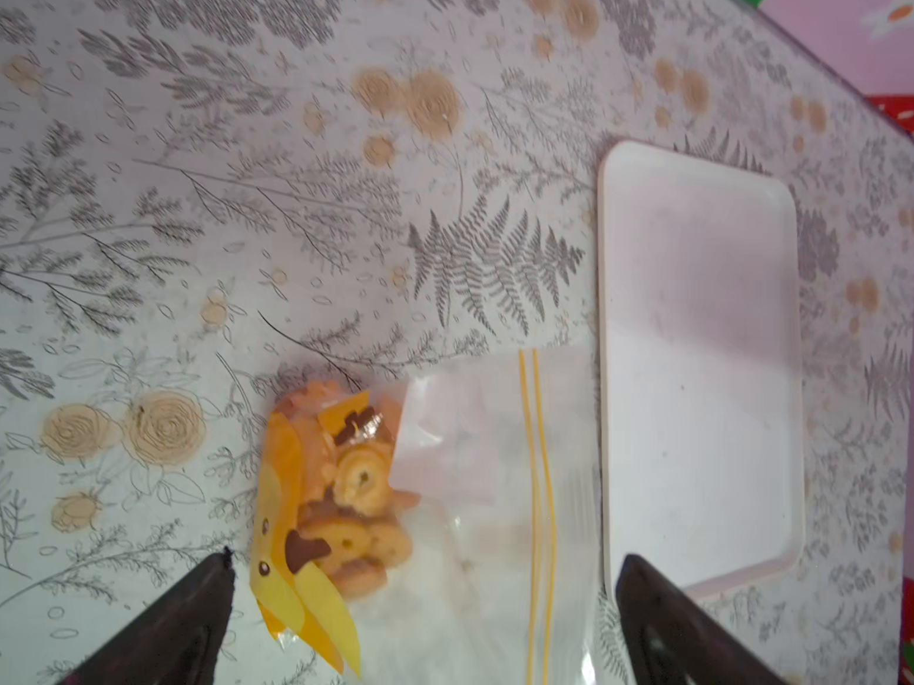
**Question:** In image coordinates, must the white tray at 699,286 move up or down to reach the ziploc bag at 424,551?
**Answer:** down

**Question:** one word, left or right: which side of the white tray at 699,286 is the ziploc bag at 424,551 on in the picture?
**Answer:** left

